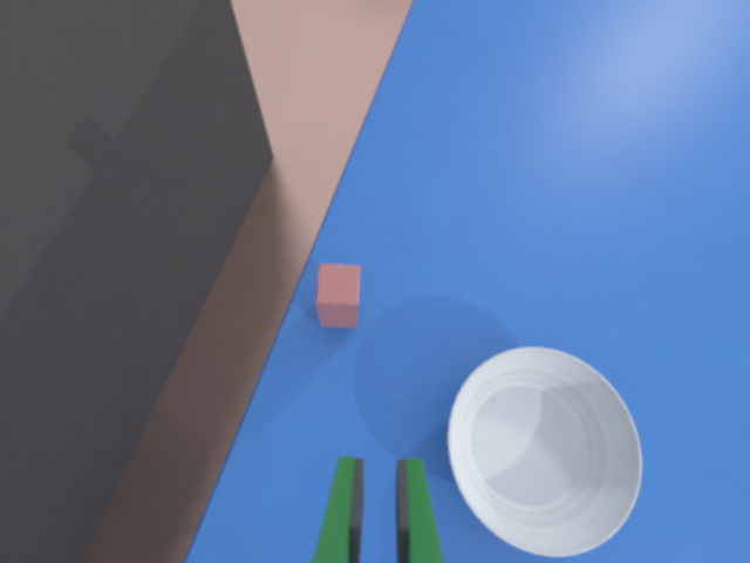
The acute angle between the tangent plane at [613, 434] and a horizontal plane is 57 degrees.
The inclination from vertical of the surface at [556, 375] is 36 degrees.
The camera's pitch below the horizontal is 71 degrees.
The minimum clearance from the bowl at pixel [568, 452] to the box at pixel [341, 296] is 7.9cm.
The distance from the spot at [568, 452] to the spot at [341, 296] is 18.4cm.
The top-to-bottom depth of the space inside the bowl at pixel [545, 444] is 3.1cm.
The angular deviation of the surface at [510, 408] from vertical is 90 degrees.
